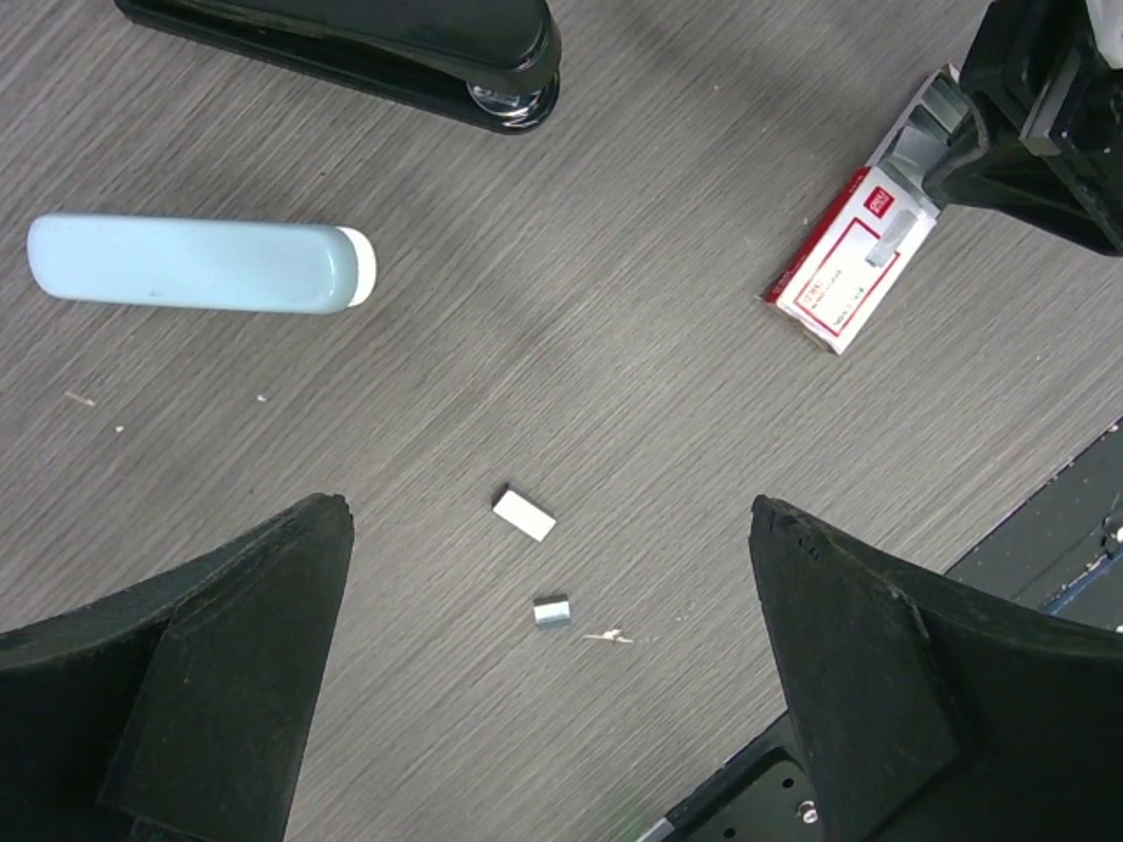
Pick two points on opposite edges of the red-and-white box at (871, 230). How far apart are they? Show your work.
True size ~ 10.8 cm
Edges: (802, 327), (958, 111)
Size in pixels = sqrt((958 - 802)**2 + (327 - 111)**2) = 266 px
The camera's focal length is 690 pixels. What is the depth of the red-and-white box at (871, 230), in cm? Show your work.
Depth = focal length * true size / size in pixels = 690 * 10.8 / 266 = 28.0 cm
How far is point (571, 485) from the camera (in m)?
0.302
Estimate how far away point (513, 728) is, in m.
0.329
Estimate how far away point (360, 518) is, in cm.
29.2
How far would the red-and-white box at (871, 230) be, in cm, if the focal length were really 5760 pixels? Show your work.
Depth = focal length * true size / size in pixels = 5760 * 10.8 / 266 = 233.9 cm
